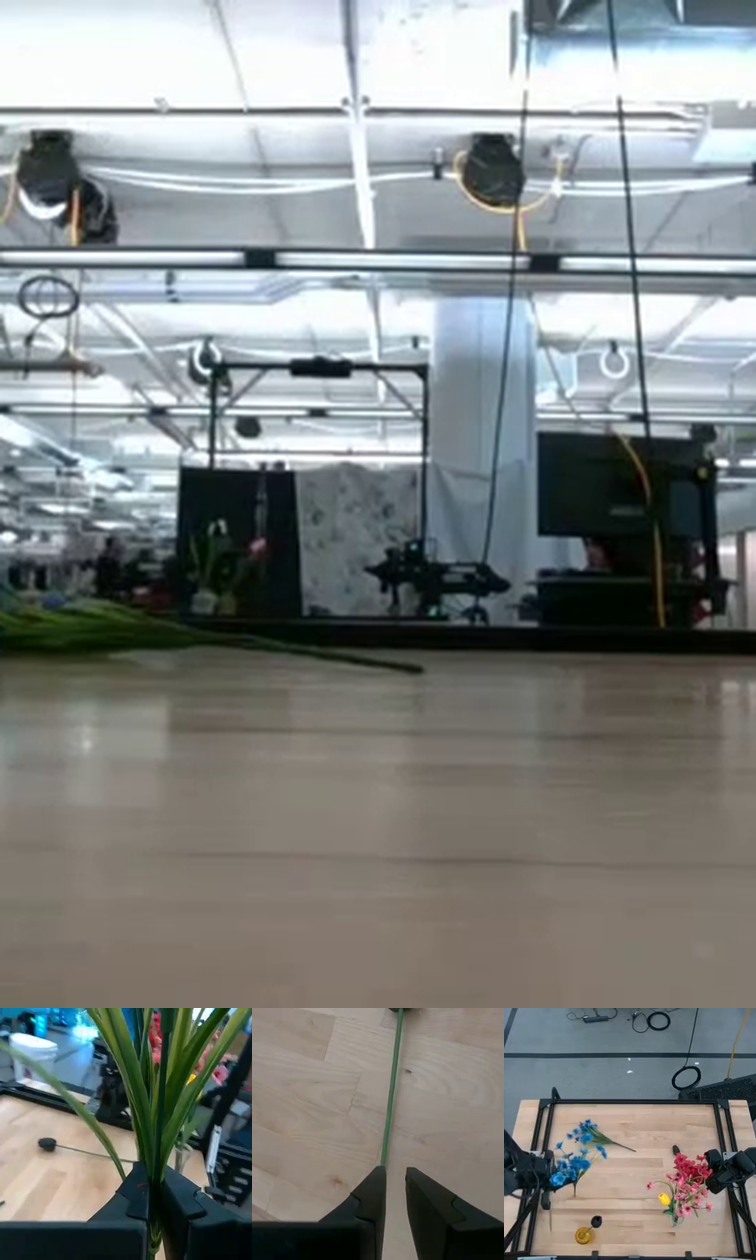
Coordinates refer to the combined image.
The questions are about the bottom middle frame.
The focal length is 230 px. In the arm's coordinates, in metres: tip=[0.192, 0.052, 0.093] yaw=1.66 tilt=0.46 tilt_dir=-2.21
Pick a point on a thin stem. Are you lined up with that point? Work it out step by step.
Thin stem: at (391, 1092)
Going straight down, the gripper lands at: (427, 1149)
Gap right in the image ≈ -0.034 m
Gap up in the image ≈ 0.054 m
Image right, in the arm's axes = (cos(yaw), sin(yaw)) = (cos(1.66), sin(1.66)) = (-0.089, 0.996)
Image up, in the arm's axes = (-sin(yaw), cos(yaw)) = (-0.996, -0.089)
Move = gap right × image right + gap up × image up = -0.034 × (-0.089, 0.996) + 0.054 × (-0.996, -0.089) = (-0.051, -0.039) m
Target = tip + move = (0.192, 0.052) + (-0.051, -0.039) = (0.141, 0.013) m
Length of the move = √((-0.051)² + (-0.039)²) = 0.064 m
Lined up (within 0.02 m)? 0.064 ≥ 0.02, so no
